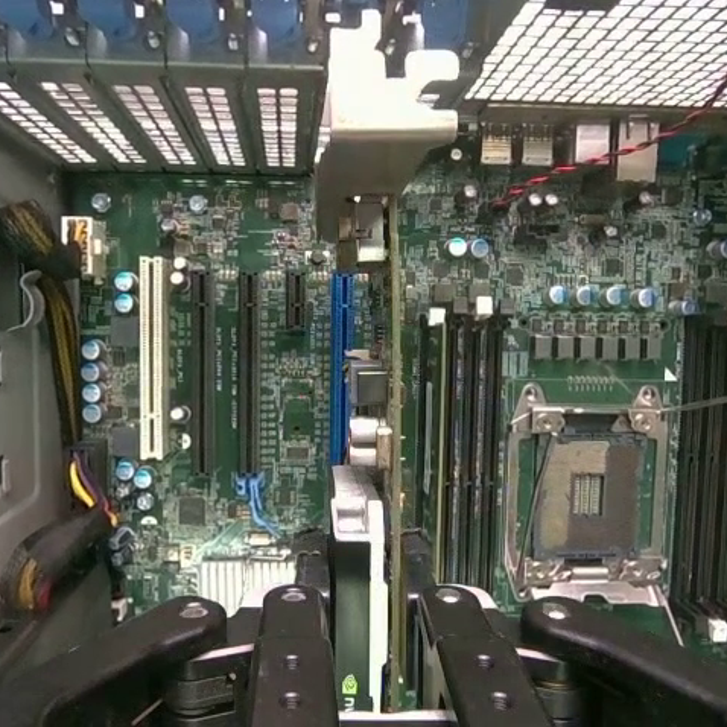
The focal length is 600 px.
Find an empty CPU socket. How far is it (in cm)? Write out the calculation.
Pixel: (590, 484)
Opposite edges: (583, 581), (588, 400)
Size in pixels = √((588 - 583)² + (581 - 400)²) = 181 px
Physical size ≈ 8.4 cm
Depth = focal length × physical size / size in pixels = 600 × 8.4 / 181 = 27.8 cm
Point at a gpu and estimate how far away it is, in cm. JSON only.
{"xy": [362, 516], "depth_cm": 13.5}
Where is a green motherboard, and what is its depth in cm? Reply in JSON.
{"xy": [234, 379], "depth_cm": 26.8}
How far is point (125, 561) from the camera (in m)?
0.268
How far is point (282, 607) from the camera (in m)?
0.104
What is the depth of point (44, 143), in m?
0.218
